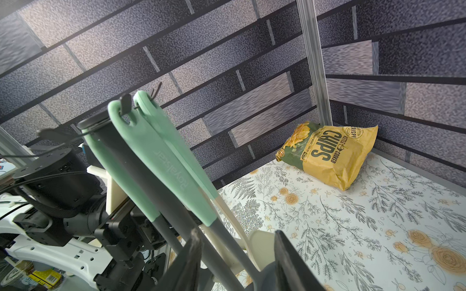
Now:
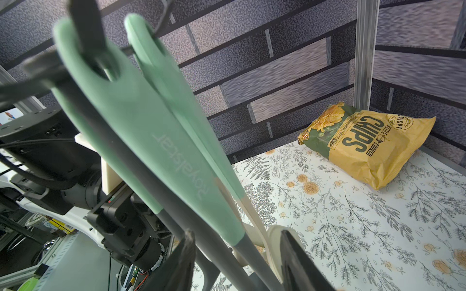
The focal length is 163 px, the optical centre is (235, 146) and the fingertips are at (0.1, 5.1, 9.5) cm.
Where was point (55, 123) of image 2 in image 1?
[66, 162]
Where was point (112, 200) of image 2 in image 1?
[115, 217]
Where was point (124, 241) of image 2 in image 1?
[125, 252]
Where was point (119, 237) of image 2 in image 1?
[121, 248]
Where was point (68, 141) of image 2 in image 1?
[79, 173]
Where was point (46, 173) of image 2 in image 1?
[56, 204]
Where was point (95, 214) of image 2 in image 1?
[101, 229]
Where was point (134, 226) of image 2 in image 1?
[132, 238]
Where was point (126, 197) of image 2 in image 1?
[127, 212]
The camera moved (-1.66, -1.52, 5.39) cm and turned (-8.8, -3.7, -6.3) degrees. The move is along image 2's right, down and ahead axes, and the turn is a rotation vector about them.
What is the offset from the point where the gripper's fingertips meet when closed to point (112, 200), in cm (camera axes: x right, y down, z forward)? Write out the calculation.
Same point in image 1: (115, 217)
Lens distortion: small, but non-square pixels can throw off triangulation
Depth by eye ≈ 14.9 cm
Right of the camera ≈ -11.2 cm
Down from the camera ≈ 4.6 cm
From the fingertips = (right, down, depth) − fingertips = (-11.2, 4.6, 14.9) − (0.1, 5.1, 9.5) = (-11.3, -0.5, 5.4) cm
Would the fingertips close on that exact spot? no
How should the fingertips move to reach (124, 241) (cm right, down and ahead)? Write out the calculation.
Same point in image 1: (125, 252)
Lens distortion: small
Without the rotation = (125, 252) rotated by (8.8, 3.7, 6.3) degrees = (139, 206)
Parallax in y = 206 − 241 = -35 px
Pixels from centre = 206 − 146 = 60 px
Depth = (focal length × move down − pixels from centre × move ahead) ÷ parallax = (163 × (-1.52) − 60 × 5.39) ÷ (-35) = (-247.76 − 323.4) ÷ (-35) = -571.16 ÷ (-35) = 16.3 cm
Right of the camera ≈ -11.1 cm
Down from the camera ≈ 8.8 cm
From the fingertips = (right, down, depth) − fingertips = (-11.1, 8.8, 16.3) − (0.1, 5.1, 9.5) = (-11.2, 3.7, 6.8) cm
Would the fingertips close on that exact spot? no
